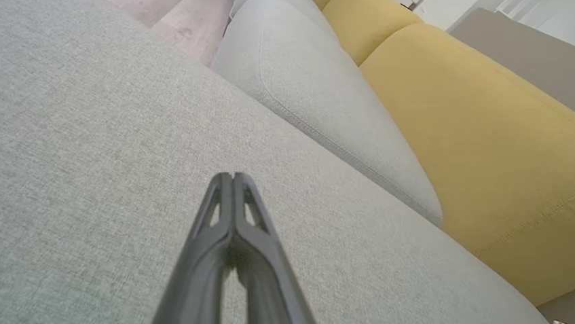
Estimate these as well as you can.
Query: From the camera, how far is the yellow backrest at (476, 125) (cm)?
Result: 94.1 cm
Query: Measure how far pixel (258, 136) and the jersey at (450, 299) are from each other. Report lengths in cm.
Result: no jersey visible
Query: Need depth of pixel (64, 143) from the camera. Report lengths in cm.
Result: 16.2 cm
